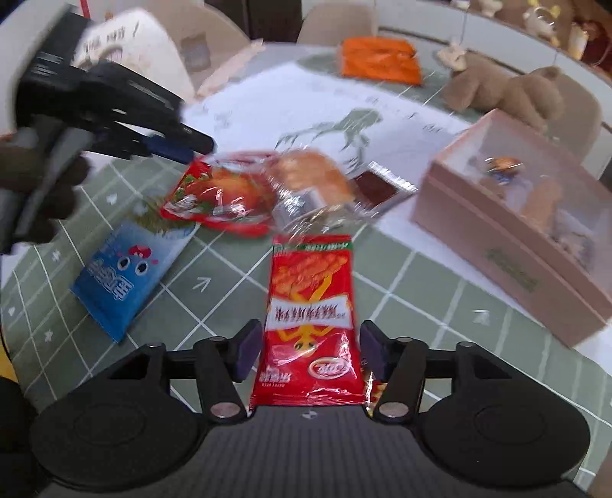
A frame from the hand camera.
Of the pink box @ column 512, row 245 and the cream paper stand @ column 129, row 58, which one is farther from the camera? the cream paper stand
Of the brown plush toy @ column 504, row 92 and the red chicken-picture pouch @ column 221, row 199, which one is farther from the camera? the brown plush toy
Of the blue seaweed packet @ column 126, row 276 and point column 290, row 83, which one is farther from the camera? point column 290, row 83
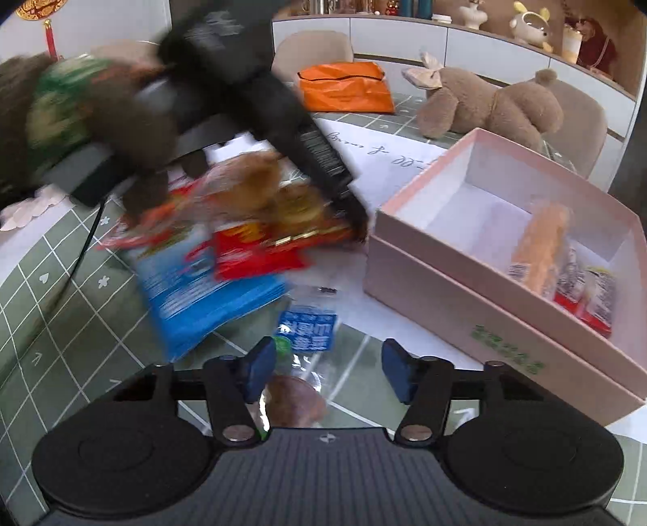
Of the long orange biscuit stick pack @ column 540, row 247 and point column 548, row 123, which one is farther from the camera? point column 548, row 123
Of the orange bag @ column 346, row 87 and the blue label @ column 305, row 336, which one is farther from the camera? the orange bag
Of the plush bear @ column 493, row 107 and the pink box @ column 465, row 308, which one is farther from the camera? the plush bear
